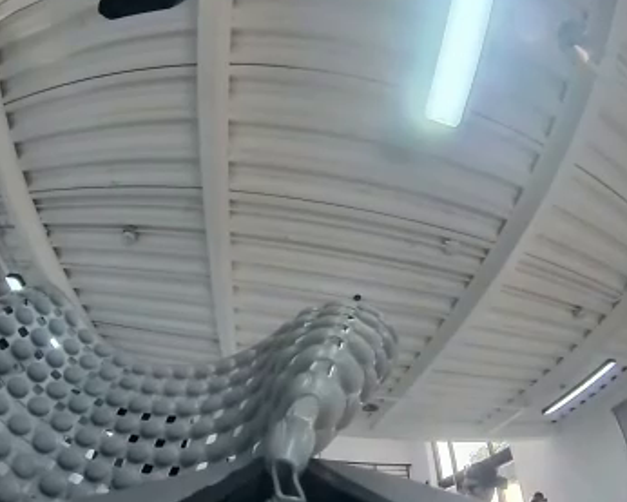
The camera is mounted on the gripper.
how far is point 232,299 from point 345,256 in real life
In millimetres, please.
967 millimetres.

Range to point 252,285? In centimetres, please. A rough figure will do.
210 centimetres.

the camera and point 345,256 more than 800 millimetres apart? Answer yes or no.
Yes.

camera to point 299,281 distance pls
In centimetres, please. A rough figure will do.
207 centimetres.

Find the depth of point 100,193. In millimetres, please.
1674 millimetres.

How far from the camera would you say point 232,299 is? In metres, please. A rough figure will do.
2.15 metres.

